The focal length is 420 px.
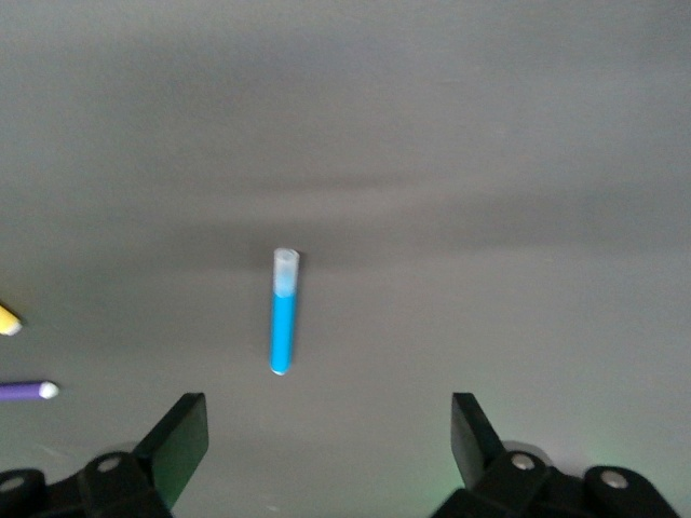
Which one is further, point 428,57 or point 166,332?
point 166,332

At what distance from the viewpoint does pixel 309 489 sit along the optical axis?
537 mm

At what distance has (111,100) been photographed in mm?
228

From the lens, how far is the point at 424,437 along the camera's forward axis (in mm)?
443

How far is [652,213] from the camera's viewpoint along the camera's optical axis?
0.258 meters

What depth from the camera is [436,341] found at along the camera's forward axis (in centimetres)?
34.4

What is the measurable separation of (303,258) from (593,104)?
195 millimetres

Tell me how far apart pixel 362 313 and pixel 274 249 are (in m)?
0.087

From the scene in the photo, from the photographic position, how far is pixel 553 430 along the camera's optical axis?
0.424 m

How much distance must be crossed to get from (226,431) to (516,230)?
364mm

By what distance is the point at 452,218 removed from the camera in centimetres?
26.7

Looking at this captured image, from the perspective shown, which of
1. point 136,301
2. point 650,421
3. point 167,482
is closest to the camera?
point 167,482

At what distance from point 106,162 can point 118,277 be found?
9.9 centimetres

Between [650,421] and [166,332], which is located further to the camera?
[650,421]

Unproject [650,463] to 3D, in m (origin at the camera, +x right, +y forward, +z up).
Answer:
(0.335, 0.459, -0.225)

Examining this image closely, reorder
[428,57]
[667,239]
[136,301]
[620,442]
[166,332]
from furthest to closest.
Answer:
[620,442], [166,332], [136,301], [667,239], [428,57]

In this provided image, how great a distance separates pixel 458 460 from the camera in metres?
0.139

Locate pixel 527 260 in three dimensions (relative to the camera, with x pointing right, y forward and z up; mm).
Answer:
(123, 286, 0)

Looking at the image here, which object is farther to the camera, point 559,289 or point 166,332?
point 166,332

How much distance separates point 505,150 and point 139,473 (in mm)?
226

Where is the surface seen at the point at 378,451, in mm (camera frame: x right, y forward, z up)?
(34, 468, -215)

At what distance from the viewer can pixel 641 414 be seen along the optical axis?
0.401 meters

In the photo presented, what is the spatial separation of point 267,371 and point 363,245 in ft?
0.556
